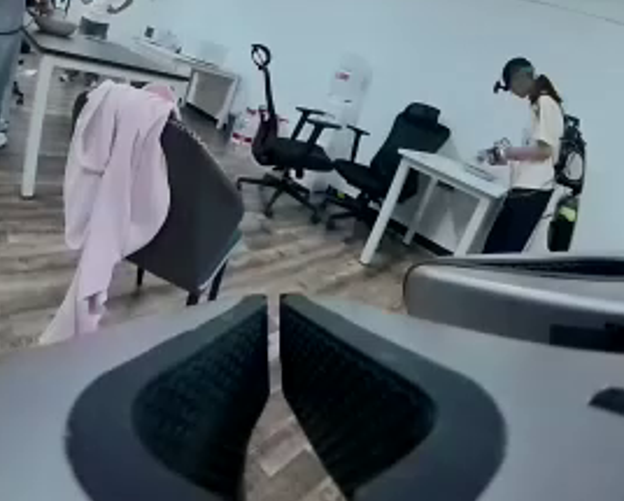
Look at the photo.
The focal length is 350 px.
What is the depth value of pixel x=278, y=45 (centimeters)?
324.5
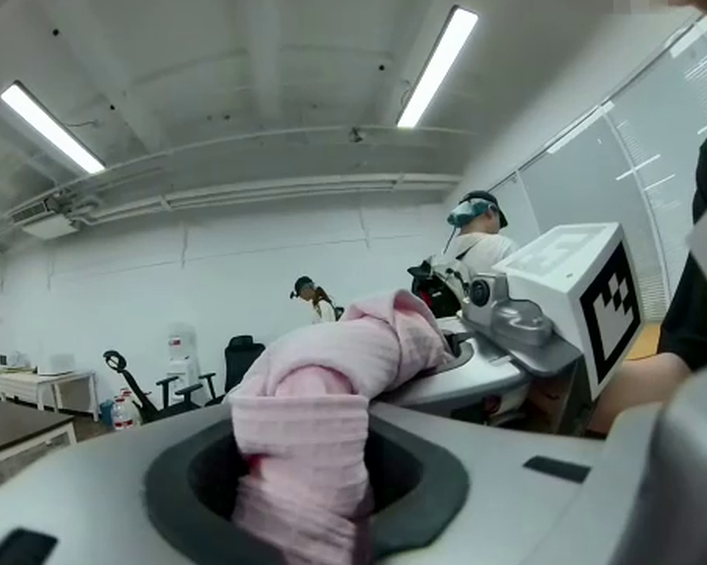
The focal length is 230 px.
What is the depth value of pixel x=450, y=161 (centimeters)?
322.8
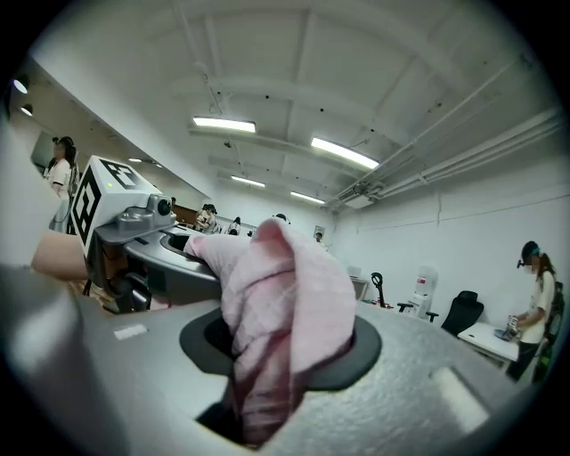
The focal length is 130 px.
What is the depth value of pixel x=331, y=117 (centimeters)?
200.4
